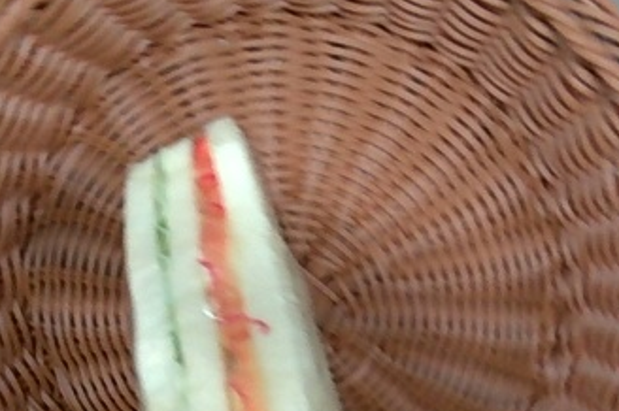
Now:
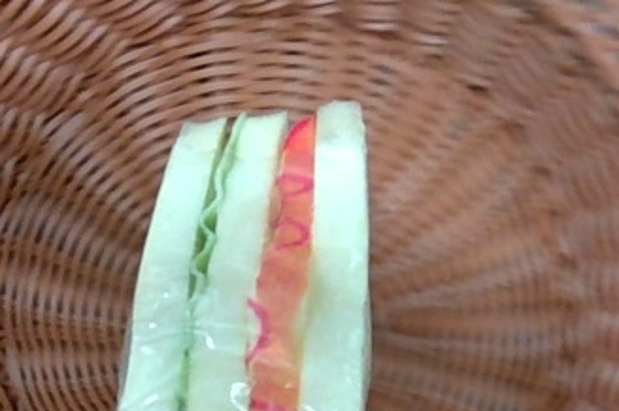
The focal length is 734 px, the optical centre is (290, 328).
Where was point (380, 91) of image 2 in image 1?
[342, 67]
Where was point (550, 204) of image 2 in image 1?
[514, 134]
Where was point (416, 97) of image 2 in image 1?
[372, 64]
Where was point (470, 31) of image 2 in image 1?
out of view
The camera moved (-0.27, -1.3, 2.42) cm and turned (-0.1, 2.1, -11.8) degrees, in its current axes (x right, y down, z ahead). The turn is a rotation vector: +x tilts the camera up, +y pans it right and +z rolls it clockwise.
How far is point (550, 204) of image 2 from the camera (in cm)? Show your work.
Match in image 1: (514, 134)
Lens distortion: small
Corrected for the turn = (514, 134) rotated by (0.1, -2.1, 11.8) degrees = (520, 181)
Shift in x = 520 - 550 = -30 px
Pixels from centre = 520 - 290 = 230 px
Depth = (focal length * move right - pixels from centre * move ahead) / shift = (734 * (-0.27) - 230 * 2.42) / (-30) = (-198.18 - 556.6) / (-30) = -754.78 / (-30) = 25.2 cm
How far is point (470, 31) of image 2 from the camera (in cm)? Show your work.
Match in image 1: out of view, so can't triangulate
Estimated depth ≈ 22.7 cm
